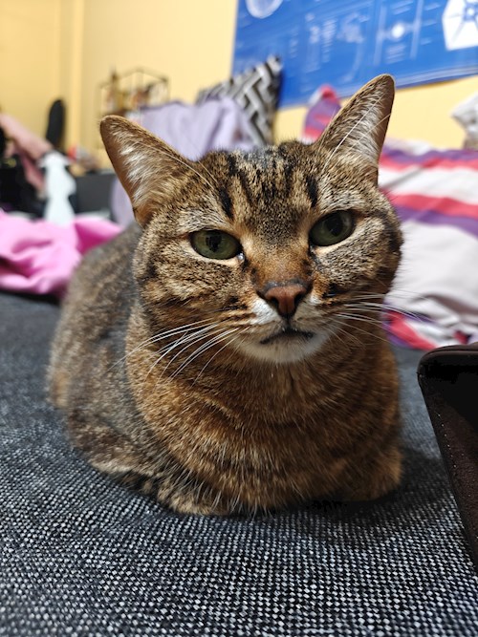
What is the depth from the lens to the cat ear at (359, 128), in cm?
22.6
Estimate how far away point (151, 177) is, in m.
0.204
